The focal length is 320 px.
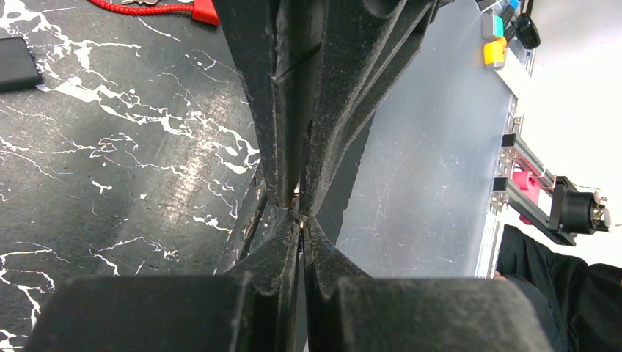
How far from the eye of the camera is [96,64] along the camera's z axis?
0.910 ft

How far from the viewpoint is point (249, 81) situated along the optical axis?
0.08 meters

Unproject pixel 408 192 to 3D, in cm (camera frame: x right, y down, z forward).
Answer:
(16.9, 2.2, 52.1)

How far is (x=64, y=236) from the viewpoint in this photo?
0.866 feet

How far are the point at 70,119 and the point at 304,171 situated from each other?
10.34 inches

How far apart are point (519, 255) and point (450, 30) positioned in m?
0.60

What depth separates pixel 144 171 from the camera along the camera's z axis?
0.30 meters

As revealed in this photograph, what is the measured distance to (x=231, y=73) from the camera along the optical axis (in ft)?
1.15

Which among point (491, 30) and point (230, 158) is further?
point (491, 30)

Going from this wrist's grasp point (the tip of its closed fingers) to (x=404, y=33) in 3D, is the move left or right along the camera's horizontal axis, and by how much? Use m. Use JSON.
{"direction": "right", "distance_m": 0.031}

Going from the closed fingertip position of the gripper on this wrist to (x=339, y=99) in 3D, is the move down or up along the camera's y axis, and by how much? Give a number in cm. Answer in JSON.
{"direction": "up", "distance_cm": 3.8}

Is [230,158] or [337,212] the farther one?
[337,212]

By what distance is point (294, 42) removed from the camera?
83 millimetres

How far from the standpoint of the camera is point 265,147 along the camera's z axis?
99 millimetres

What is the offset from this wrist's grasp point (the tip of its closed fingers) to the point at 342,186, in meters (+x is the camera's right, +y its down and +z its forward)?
(0.053, -0.007, 0.289)

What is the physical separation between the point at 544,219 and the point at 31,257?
0.99 meters

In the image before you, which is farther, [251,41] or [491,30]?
[491,30]

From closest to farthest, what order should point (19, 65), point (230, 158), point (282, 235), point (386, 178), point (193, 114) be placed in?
point (282, 235)
point (19, 65)
point (193, 114)
point (230, 158)
point (386, 178)

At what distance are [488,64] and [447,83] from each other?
0.17 meters

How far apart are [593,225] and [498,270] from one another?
261mm

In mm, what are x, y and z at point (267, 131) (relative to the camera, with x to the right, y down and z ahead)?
(-11, -14, 94)

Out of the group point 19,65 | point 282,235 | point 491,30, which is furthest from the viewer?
point 491,30

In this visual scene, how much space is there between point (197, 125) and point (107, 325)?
1.048 ft

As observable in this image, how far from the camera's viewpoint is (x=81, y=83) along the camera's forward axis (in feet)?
0.89

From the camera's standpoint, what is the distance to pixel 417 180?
21.14 inches

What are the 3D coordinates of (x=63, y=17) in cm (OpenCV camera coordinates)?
(-20.4, -13.6, 26.4)

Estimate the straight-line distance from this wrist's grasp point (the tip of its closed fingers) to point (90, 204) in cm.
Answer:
22.4
